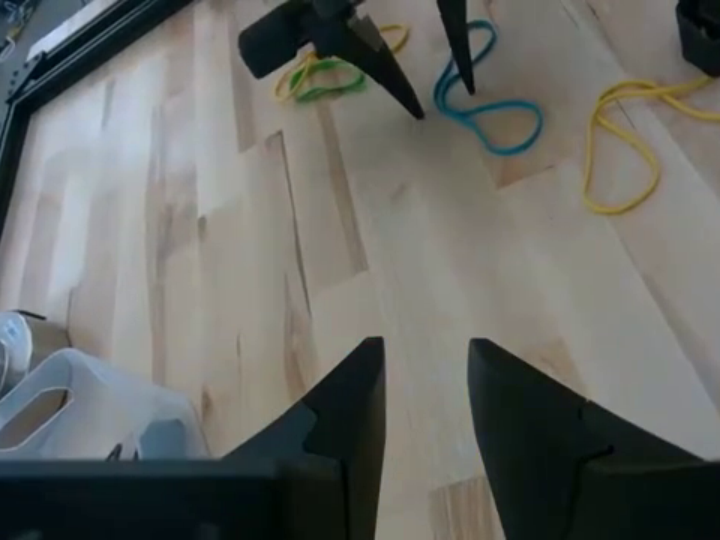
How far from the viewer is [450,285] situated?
0.868ft

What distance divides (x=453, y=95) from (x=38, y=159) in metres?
0.506

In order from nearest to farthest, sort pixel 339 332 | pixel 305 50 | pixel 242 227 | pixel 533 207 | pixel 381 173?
1. pixel 533 207
2. pixel 339 332
3. pixel 381 173
4. pixel 242 227
5. pixel 305 50

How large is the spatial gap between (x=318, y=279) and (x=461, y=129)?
13.1 cm

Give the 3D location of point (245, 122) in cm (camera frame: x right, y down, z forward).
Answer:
(-9.7, -12.5, 41.7)

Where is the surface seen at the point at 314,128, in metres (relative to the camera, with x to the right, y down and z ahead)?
(-0.034, -0.108, 0.372)

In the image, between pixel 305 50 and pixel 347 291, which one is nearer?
pixel 347 291

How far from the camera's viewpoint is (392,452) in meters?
0.242

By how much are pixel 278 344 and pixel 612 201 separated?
0.207m

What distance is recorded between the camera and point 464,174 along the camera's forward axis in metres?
0.290

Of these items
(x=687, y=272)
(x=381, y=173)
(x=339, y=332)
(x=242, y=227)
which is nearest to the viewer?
(x=687, y=272)

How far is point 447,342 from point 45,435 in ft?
1.034

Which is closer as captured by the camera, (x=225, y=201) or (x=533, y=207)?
(x=533, y=207)

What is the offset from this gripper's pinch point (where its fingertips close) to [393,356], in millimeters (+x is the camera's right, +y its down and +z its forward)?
(3, 27, 155)

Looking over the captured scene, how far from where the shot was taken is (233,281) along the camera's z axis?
0.346 meters

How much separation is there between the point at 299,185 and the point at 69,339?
234mm

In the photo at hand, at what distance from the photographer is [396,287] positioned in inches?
11.04

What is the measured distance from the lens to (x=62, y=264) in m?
0.461

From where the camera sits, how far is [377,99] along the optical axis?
0.352 meters

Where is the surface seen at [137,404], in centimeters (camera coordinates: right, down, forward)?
(-15.3, 9.2, 33.9)

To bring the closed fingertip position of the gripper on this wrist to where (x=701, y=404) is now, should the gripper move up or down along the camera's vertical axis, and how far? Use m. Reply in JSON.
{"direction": "down", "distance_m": 0.035}

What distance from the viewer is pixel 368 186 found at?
32.3cm

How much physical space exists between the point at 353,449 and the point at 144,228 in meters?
0.408

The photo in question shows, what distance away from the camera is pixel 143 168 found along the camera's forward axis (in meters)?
0.464

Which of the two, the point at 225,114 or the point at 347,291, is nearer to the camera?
the point at 347,291

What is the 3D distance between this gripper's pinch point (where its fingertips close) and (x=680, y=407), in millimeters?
148

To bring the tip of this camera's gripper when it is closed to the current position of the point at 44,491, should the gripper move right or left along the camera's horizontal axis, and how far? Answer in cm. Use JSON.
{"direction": "left", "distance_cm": 3.9}
